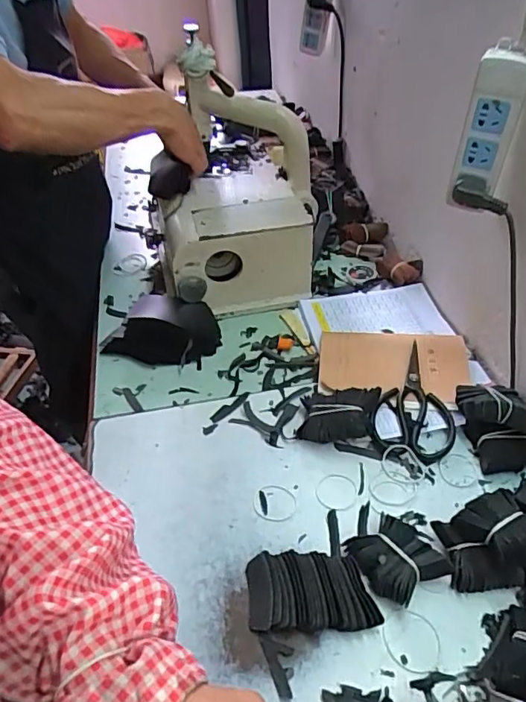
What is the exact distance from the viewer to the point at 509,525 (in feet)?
1.667

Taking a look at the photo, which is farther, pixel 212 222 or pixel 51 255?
pixel 51 255

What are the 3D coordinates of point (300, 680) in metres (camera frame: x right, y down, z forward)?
(0.034, 0.297, 0.472)

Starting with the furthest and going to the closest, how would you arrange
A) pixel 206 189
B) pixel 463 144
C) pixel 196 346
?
pixel 206 189 → pixel 196 346 → pixel 463 144

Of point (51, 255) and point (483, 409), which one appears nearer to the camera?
point (483, 409)

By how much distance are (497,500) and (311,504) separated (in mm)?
195

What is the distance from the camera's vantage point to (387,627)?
503 mm

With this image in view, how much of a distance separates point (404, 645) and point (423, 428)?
10.05 inches

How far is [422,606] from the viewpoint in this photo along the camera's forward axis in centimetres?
51.6

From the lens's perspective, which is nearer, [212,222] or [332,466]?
[332,466]

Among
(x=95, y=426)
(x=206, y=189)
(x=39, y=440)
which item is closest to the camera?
(x=39, y=440)

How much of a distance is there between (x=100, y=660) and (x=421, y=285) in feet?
2.429

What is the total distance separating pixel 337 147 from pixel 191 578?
3.025 ft

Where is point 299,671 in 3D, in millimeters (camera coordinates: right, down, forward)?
(34, 292, 476)

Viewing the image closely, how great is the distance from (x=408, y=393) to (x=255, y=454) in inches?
8.59

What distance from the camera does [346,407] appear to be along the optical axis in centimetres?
65.0

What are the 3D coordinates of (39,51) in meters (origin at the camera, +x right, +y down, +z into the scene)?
(-0.308, -0.412, 0.719)

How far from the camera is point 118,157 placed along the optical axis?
123.9 centimetres

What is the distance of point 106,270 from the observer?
955 millimetres

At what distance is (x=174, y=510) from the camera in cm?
60.1

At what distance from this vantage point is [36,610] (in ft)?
0.875

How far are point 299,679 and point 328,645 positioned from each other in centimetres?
4.0

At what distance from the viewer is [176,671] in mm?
262
